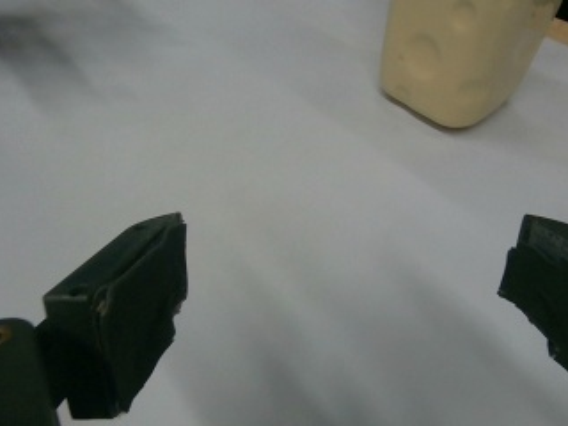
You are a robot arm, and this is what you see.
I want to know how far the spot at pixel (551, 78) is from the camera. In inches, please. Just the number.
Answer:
11.8
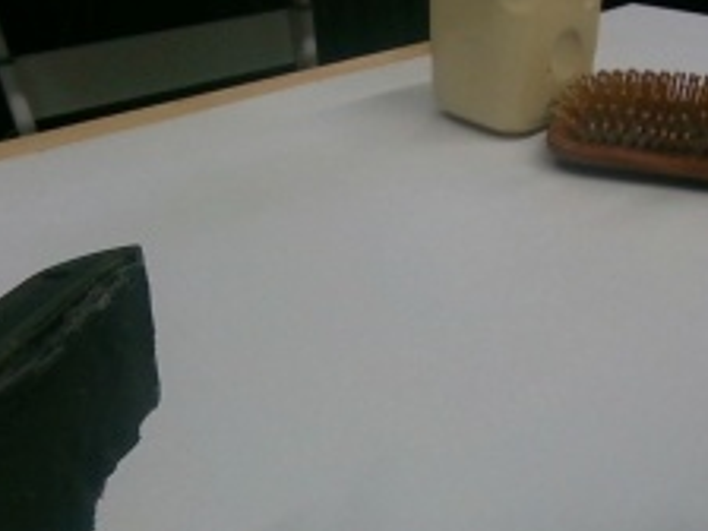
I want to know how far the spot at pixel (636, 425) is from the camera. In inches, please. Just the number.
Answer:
8.0
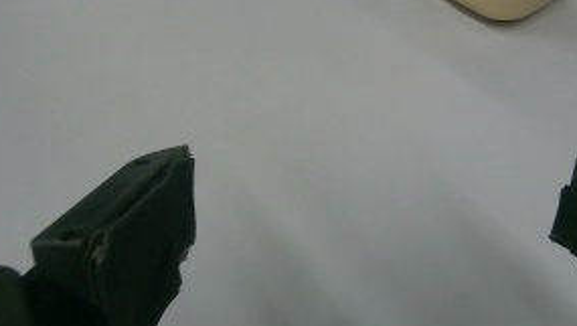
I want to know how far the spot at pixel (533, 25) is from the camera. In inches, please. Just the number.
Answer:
9.8
